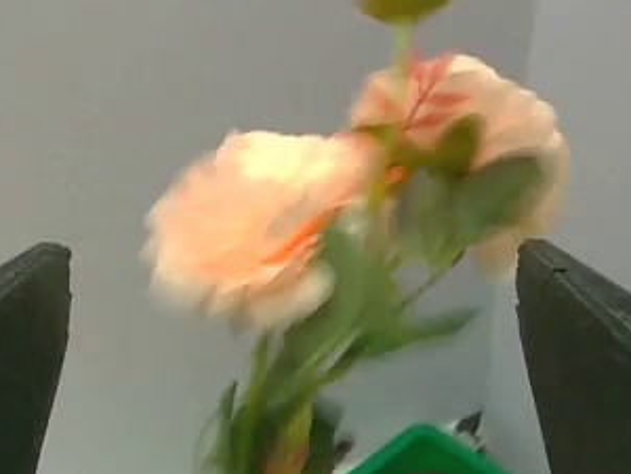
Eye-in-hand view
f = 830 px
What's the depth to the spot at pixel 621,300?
0.111 m

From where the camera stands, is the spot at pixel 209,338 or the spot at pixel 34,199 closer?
the spot at pixel 34,199

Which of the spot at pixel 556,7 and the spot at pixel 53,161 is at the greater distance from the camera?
the spot at pixel 556,7

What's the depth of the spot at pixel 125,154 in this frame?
0.466 m

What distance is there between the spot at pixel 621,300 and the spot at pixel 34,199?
0.395 m

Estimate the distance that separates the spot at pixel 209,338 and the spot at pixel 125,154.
0.149 m

